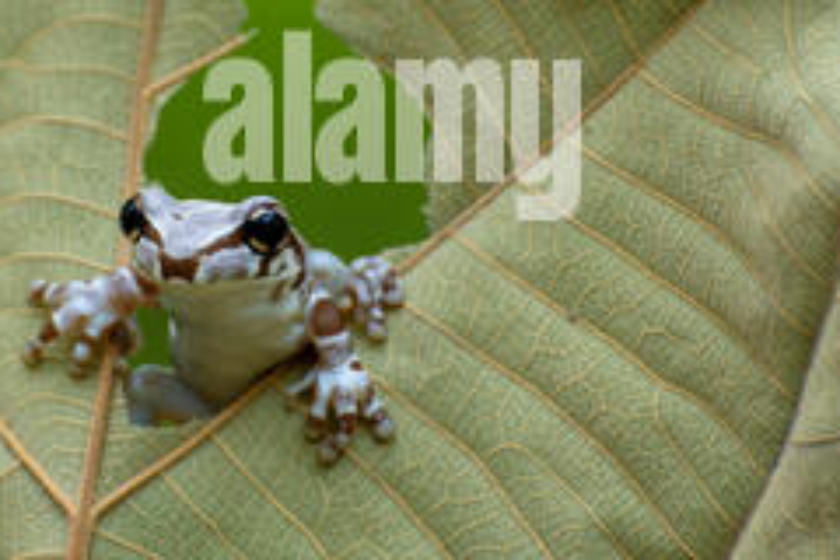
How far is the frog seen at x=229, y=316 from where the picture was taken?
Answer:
20.3 cm
